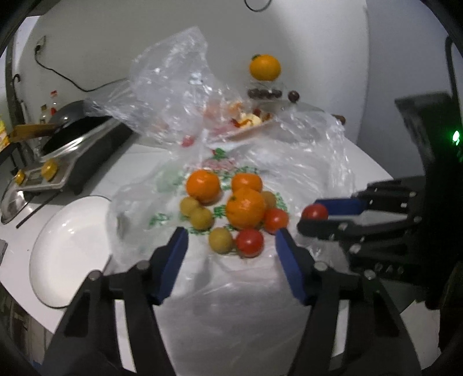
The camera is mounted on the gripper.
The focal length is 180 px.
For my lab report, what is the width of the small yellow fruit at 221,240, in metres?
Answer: 0.024 metres
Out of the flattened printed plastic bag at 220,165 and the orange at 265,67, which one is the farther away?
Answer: The orange
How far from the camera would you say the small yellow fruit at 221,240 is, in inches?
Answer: 6.5 inches
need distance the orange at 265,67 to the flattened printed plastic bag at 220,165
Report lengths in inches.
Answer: 14.5 inches
